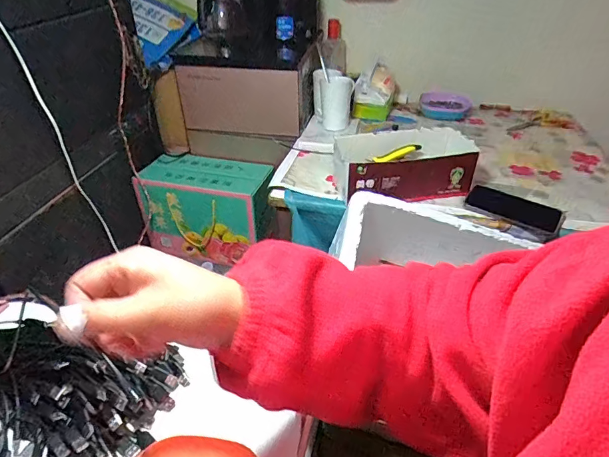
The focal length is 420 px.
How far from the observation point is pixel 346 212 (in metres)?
0.743

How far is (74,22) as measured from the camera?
81.3 centimetres

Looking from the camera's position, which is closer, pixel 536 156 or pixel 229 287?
pixel 229 287

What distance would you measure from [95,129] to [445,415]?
888mm

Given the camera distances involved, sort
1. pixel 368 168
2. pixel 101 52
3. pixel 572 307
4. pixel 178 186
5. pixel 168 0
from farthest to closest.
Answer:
pixel 168 0 → pixel 178 186 → pixel 101 52 → pixel 368 168 → pixel 572 307

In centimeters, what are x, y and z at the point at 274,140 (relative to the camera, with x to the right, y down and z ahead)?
(-7.5, -21.8, 102.5)

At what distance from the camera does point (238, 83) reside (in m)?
0.959

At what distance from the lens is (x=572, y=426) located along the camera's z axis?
0.708ft

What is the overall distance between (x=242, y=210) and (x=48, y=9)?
53.7 centimetres

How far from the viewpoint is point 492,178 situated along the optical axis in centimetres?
86.1

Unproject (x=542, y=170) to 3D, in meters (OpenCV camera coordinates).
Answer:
(0.519, -0.127, 0.908)

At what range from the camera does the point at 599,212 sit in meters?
0.780

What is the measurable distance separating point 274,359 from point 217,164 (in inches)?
33.87

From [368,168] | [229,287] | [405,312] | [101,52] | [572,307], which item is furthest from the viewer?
[101,52]

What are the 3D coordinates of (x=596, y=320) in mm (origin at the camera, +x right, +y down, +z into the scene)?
(158, 50, 225)

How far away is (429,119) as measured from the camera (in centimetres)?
114.8

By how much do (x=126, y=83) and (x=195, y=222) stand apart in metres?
0.364

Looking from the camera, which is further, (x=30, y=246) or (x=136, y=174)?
(x=136, y=174)

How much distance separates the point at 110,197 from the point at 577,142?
115.9 centimetres

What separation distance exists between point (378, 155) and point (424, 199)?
5.26 inches

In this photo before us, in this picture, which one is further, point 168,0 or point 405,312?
point 168,0

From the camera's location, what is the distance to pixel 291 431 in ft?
1.440

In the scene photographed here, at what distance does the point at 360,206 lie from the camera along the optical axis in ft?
2.298
